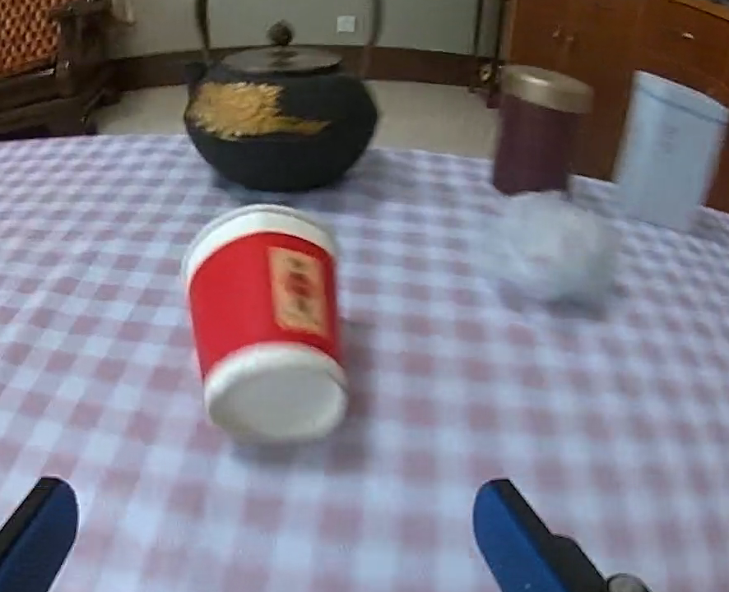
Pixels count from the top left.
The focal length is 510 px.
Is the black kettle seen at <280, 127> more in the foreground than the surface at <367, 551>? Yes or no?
no
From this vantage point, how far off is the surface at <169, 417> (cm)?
19.4
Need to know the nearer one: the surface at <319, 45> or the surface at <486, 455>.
surface at <486, 455>
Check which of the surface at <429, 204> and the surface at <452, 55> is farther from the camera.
surface at <452, 55>
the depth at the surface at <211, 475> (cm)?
17.4
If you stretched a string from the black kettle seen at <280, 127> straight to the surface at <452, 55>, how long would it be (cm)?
251.1
